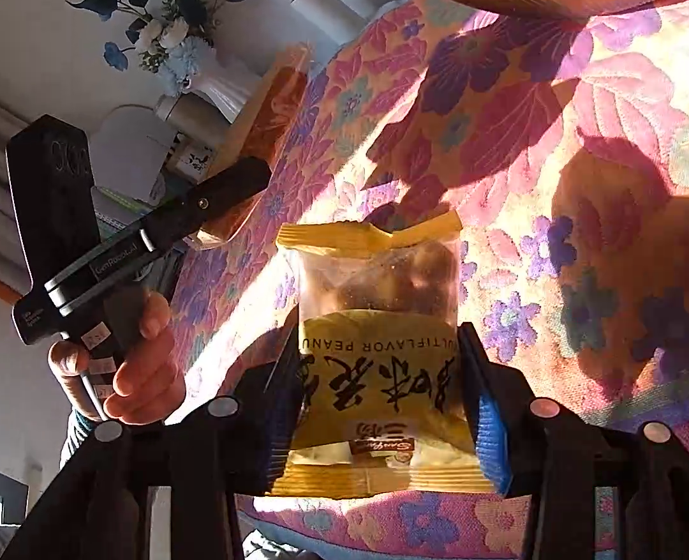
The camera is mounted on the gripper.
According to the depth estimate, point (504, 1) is 0.14 metres from the camera.
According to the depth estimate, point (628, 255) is 0.11 metres from the camera.
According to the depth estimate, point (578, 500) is 0.05 metres from the camera.
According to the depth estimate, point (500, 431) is 0.07 metres from the camera.
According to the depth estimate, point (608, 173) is 0.13 metres from the camera.
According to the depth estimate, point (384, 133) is 0.30 metres from the camera.
